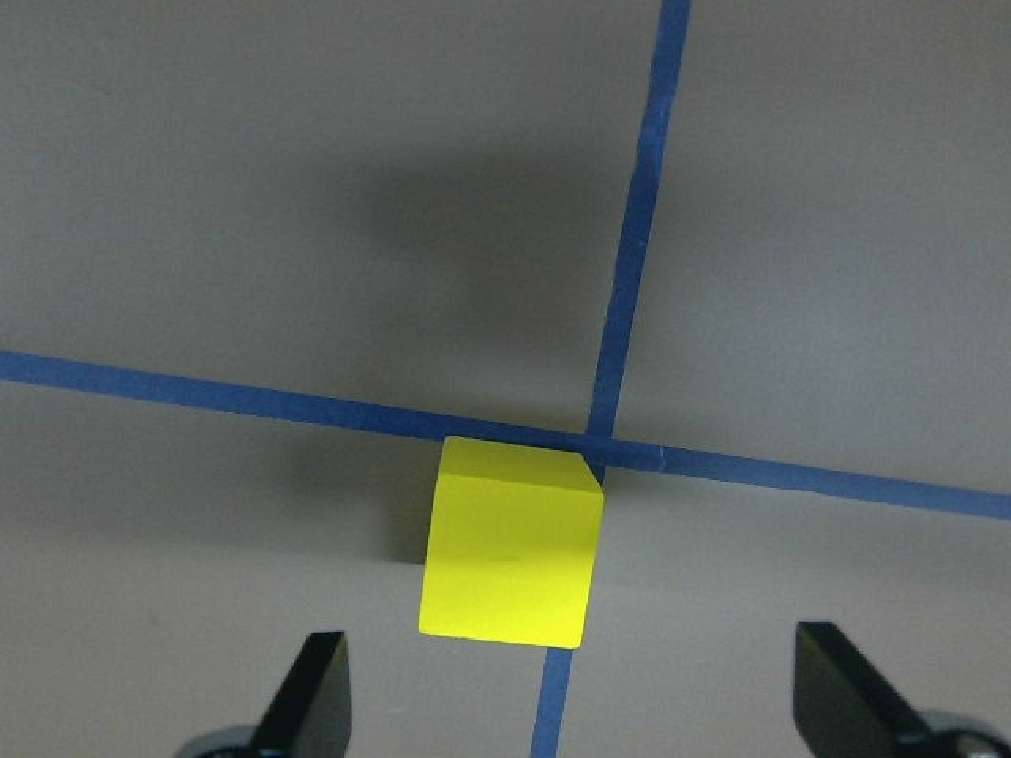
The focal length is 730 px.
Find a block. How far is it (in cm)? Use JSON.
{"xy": [517, 512], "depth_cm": 21.4}
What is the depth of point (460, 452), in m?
0.241
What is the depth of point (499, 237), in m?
0.253
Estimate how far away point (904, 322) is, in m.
0.265
